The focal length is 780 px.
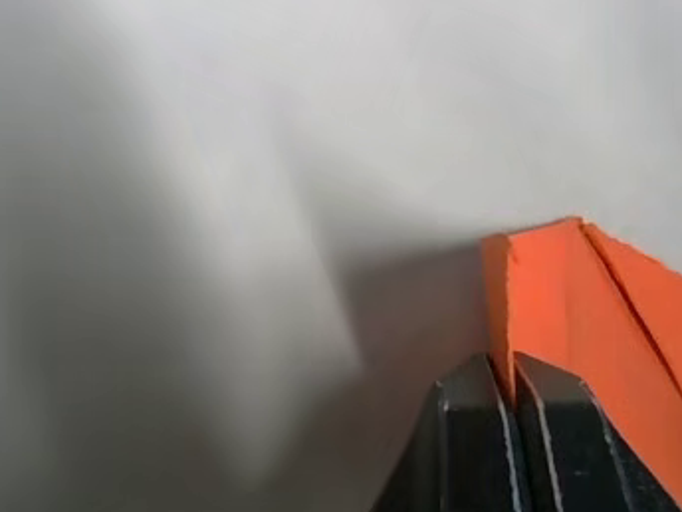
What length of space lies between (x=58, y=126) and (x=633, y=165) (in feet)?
0.339

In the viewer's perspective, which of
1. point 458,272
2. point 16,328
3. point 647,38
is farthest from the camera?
point 647,38

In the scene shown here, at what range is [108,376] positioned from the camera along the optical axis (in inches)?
3.62

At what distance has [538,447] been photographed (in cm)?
7.1

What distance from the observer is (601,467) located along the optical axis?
0.067 m

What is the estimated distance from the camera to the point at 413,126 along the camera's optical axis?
12.8 cm

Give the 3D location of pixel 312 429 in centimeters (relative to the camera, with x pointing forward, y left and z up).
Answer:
(10.0, 0.4, -2.2)

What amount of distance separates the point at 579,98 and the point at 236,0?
2.66 inches

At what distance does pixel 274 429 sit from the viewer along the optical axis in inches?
3.84

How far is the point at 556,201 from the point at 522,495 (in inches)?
3.13

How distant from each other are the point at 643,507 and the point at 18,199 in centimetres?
7.7

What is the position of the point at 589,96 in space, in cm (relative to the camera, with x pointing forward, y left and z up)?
(15.1, -4.9, 3.1)

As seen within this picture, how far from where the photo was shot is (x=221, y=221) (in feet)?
0.349

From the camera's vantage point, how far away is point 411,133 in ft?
0.418

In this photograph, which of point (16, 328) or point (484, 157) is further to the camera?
point (484, 157)

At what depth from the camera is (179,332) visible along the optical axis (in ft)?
0.319

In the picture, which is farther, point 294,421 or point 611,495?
point 294,421

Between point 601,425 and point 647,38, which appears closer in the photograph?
point 601,425

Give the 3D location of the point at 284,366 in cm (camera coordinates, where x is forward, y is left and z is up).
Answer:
(10.1, 0.7, -1.4)

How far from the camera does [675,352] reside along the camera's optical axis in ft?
0.414

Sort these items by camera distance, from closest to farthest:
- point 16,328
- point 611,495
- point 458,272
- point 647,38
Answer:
point 611,495, point 16,328, point 458,272, point 647,38

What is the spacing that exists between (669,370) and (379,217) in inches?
2.17

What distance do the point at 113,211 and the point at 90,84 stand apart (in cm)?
1.8
